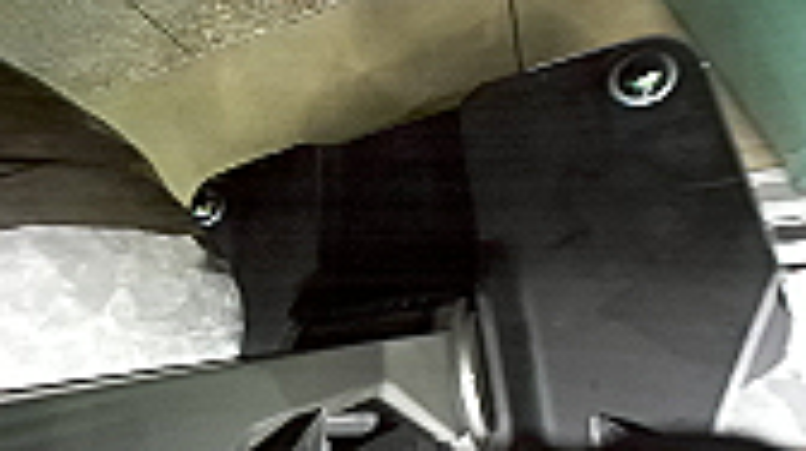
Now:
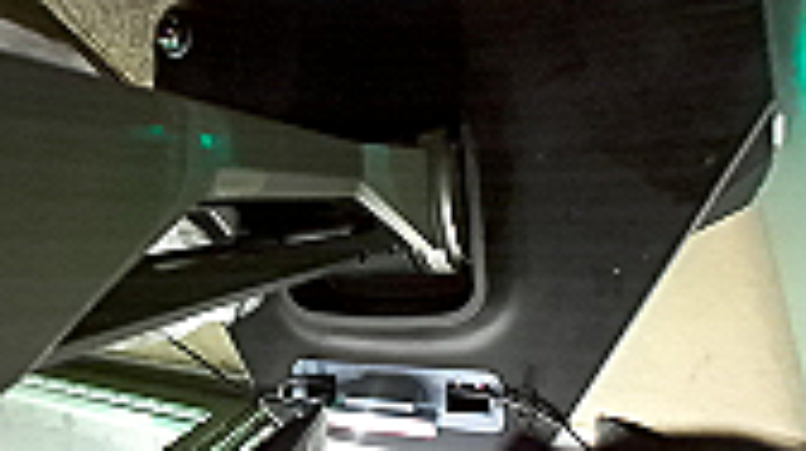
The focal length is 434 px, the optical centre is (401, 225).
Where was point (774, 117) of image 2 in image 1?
[782, 284]
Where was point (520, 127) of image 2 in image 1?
[534, 294]
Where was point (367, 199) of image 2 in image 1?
[390, 396]
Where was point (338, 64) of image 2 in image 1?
[356, 232]
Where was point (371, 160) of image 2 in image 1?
[393, 357]
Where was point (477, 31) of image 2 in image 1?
[484, 204]
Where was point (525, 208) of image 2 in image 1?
[548, 378]
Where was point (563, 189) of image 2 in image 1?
[585, 357]
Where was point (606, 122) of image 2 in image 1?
[619, 289]
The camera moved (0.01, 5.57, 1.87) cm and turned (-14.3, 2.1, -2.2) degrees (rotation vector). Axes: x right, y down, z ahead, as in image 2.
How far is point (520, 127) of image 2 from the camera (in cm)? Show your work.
Match in image 1: (534, 294)
Lens distortion: small
With the camera's turn undone = (534, 294) rotated by (14.3, -2.1, 2.2) degrees = (515, 190)
Shift in y = 190 − 127 = 63 px
Pixels from centre = 190 − 225 = -35 px
Depth = (focal length × move down − pixels from centre × move ahead) / shift = (434 × 5.57 − (-35) × 1.87) / 63 = (2417.38 − (-65.45)) / 63 = 2482.83 / 63 = 39.4 cm
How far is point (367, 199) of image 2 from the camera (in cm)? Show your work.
Match in image 1: (390, 396)
Lens distortion: small
With the camera's turn undone = (390, 396) rotated by (14.3, -2.1, 2.2) degrees = (371, 279)
Shift in y = 279 − 199 = 80 px
Pixels from centre = 279 − 225 = 54 px
Depth = (focal length × move down − pixels from centre × move ahead) / shift = (434 × 5.57 − 54 × 1.87) / 80 = (2417.38 − 100.98) / 80 = 2316.4 / 80 = 29.0 cm
